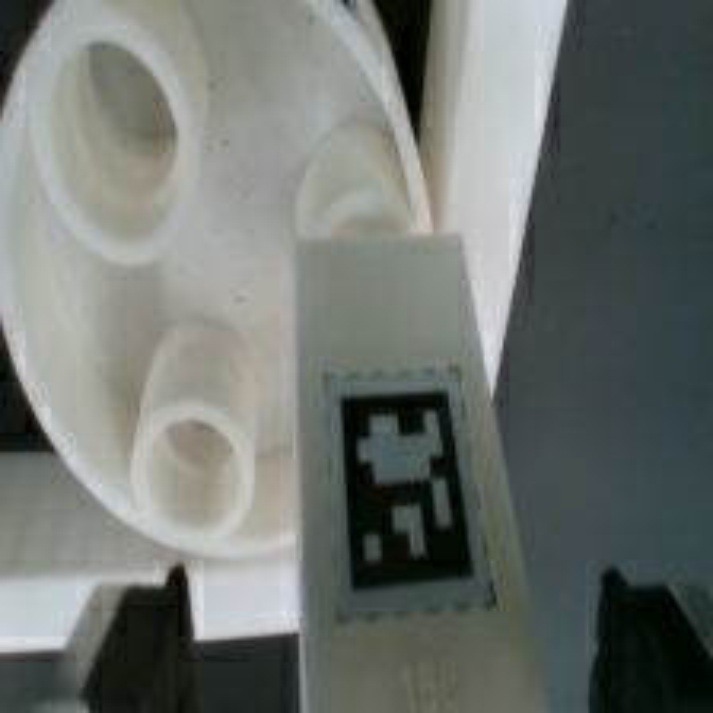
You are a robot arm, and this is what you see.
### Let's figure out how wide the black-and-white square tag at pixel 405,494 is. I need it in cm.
~2.4 centimetres

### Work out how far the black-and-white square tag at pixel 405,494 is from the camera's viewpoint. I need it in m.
~0.084 metres

